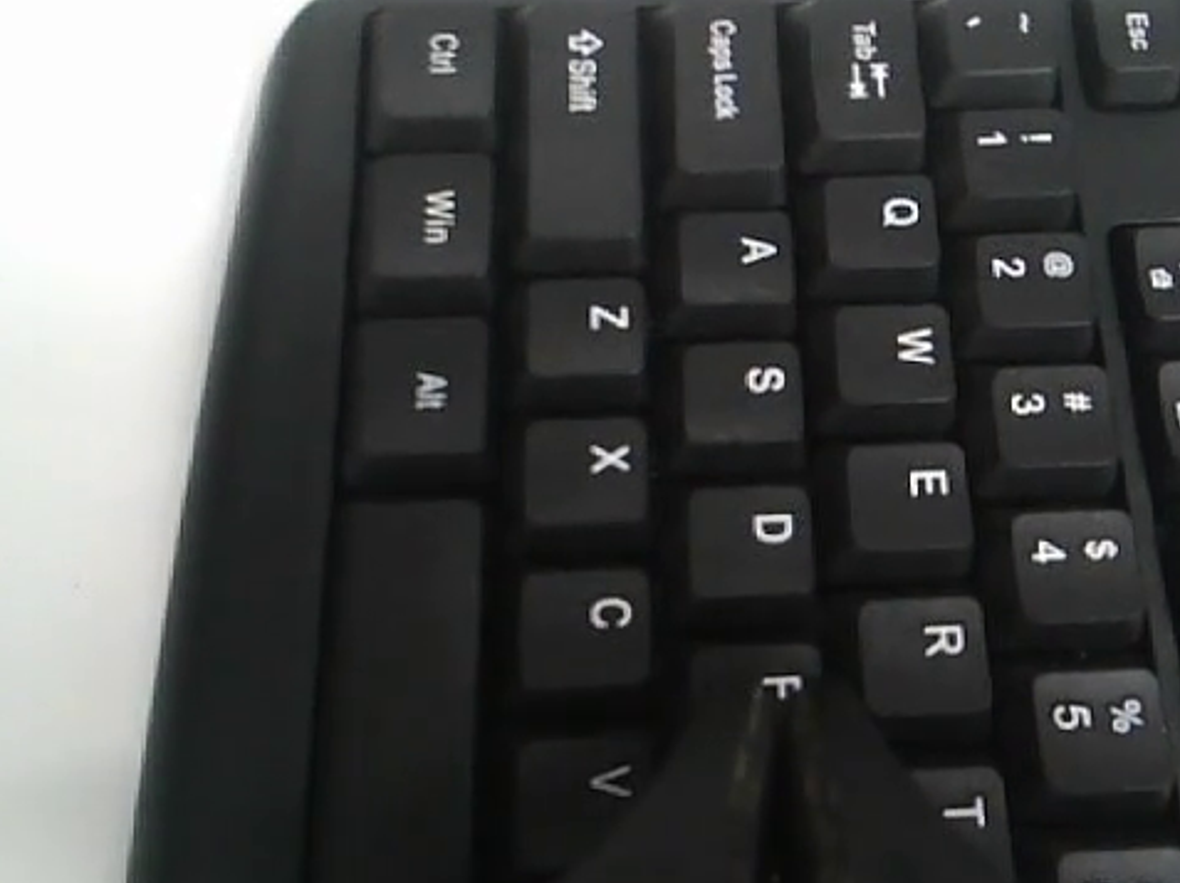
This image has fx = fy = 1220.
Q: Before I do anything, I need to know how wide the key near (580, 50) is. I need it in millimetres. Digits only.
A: 15
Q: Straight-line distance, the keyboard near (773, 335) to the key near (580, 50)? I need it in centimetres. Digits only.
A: 4.9
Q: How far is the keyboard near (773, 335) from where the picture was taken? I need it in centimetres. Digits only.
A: 15.5
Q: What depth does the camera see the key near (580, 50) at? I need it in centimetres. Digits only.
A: 16.5
